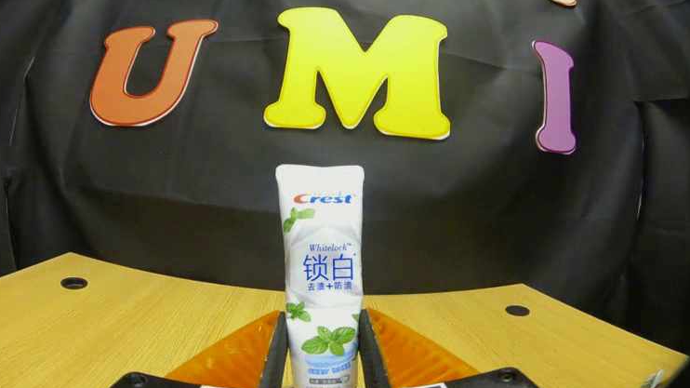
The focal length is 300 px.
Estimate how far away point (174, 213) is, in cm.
48.1
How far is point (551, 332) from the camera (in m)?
0.307
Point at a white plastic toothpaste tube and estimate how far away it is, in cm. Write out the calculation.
Pixel: (321, 286)
Edge pixels: (285, 297), (362, 297)
Apparent size = 362 - 285 = 77 px
Actual size ≈ 3.4 cm
Depth = focal length · actual size / apparent size = 300 · 3.4 / 77 = 13.2 cm
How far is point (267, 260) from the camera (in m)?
0.502
